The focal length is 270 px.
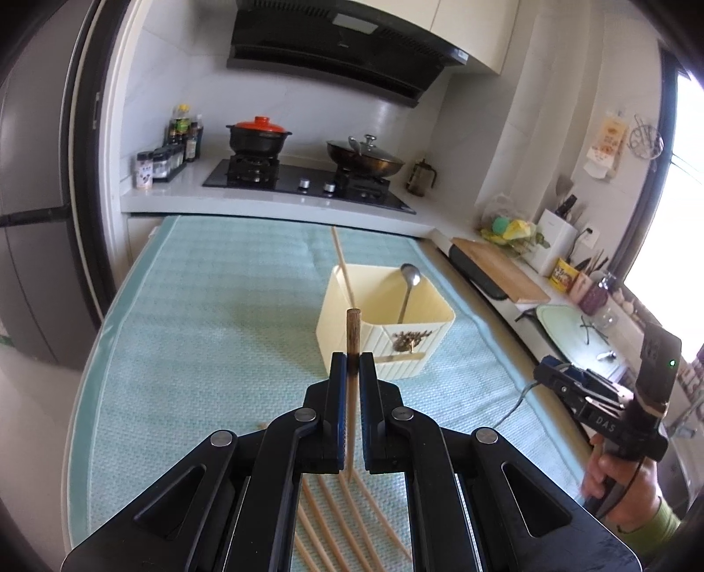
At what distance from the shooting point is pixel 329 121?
107.4cm

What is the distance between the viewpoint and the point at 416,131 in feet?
3.913

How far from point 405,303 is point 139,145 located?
89.2cm

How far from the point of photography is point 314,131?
108.8cm

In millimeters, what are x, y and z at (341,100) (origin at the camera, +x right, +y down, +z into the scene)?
(-40, -874, 1018)

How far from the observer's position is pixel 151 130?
609 millimetres

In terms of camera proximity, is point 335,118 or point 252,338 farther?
point 335,118

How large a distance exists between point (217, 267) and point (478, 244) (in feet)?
2.536

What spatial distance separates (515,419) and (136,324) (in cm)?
65.2

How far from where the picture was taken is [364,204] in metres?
0.879

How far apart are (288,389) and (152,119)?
3.131ft

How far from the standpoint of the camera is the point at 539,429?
14.31 inches

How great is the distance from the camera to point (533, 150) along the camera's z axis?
0.835 meters

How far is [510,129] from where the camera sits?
797 mm

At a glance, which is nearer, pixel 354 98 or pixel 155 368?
pixel 155 368

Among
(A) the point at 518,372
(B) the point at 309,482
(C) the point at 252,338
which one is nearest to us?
(B) the point at 309,482

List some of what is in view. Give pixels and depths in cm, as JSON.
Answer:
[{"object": "metal spoon", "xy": [409, 286], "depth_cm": 41.9}, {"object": "cream utensil holder", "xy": [387, 348], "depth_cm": 33.0}, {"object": "teal mat", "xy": [198, 308], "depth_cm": 40.1}, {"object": "wooden chopstick", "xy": [353, 328], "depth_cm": 12.6}]

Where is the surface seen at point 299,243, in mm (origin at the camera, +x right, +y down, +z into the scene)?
(-126, -121, 662)
